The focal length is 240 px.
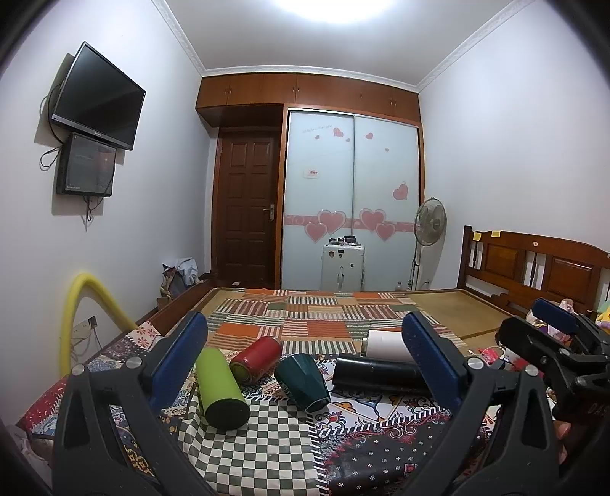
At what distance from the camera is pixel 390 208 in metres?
2.34

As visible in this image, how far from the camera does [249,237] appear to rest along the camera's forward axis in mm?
2899

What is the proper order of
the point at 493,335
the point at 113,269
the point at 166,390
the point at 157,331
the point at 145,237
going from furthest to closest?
the point at 145,237
the point at 113,269
the point at 493,335
the point at 157,331
the point at 166,390

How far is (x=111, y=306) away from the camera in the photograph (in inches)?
40.68

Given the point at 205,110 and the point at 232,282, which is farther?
the point at 232,282

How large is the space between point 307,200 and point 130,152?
5.519ft

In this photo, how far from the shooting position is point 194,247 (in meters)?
2.56

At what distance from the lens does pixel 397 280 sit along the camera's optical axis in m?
2.42

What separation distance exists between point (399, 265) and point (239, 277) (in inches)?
77.08

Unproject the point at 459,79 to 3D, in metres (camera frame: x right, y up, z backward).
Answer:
(1.400, 1.514, -1.381)

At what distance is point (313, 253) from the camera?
93.56 inches

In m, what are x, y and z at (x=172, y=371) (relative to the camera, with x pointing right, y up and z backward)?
(-0.051, -0.047, -0.069)

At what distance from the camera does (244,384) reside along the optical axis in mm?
362

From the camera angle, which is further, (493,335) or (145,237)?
(145,237)

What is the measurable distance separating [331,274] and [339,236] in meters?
0.49

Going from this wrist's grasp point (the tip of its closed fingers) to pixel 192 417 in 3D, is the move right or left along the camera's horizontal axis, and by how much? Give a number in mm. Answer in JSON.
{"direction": "left", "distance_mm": 159}

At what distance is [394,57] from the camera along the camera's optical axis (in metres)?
1.65

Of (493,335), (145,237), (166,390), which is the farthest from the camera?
(145,237)

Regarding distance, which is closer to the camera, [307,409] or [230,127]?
[307,409]

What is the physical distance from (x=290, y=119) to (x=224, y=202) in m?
1.33

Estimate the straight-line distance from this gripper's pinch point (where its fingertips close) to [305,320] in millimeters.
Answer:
1020

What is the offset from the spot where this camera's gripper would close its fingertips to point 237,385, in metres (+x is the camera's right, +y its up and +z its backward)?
(-0.103, -0.177, -0.169)

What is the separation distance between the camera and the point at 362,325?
105.3 centimetres

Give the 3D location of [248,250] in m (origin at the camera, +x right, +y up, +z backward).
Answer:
(-0.725, -0.061, -2.914)

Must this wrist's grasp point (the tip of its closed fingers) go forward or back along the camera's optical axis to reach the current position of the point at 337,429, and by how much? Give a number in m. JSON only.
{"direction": "forward", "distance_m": 0.133}

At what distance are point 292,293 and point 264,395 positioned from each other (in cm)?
115.3

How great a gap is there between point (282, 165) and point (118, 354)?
2.12m
